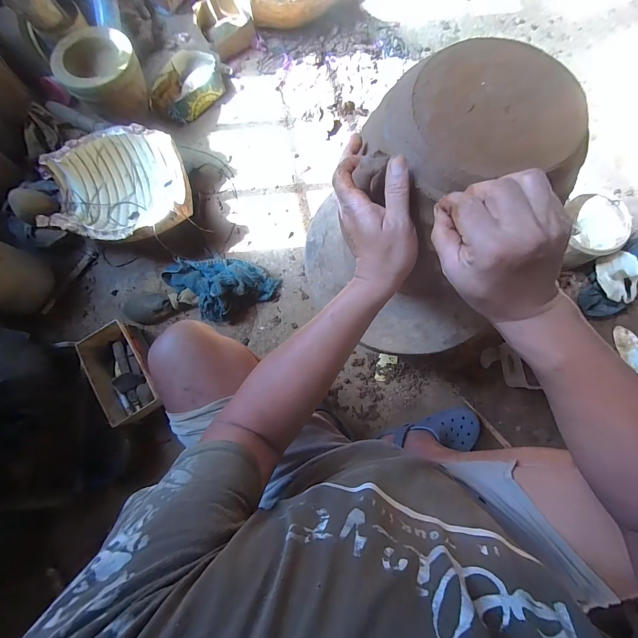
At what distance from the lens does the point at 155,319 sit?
0.827m

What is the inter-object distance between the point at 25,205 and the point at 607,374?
1.217 metres

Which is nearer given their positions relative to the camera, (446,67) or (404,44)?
(446,67)

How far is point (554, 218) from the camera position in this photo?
235mm

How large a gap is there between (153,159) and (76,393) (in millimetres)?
669

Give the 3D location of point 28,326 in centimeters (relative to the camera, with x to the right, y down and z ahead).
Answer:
(-78.1, 2.0, 81.8)

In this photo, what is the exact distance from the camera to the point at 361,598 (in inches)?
7.05

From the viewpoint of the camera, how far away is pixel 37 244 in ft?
2.708

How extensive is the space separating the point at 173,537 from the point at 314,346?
197 millimetres

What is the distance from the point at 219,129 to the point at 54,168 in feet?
1.553

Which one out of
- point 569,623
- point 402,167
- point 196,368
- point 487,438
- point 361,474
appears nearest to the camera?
point 569,623

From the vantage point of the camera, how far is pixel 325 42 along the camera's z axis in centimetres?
99.8

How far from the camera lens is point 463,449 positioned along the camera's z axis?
2.400 ft

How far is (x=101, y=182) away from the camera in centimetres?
85.2

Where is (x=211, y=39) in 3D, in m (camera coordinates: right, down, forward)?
(-0.362, -0.939, 1.019)

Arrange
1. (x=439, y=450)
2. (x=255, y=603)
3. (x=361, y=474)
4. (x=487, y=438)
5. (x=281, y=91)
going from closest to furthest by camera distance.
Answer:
(x=255, y=603)
(x=361, y=474)
(x=439, y=450)
(x=487, y=438)
(x=281, y=91)

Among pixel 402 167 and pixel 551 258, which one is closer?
pixel 551 258

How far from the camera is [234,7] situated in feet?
3.370

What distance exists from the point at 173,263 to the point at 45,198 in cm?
38.6

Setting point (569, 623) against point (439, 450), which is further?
point (439, 450)

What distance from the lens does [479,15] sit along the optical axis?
1031 millimetres

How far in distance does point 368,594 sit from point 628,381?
0.880ft

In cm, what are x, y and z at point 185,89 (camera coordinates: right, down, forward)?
(-43.4, -74.8, 99.0)
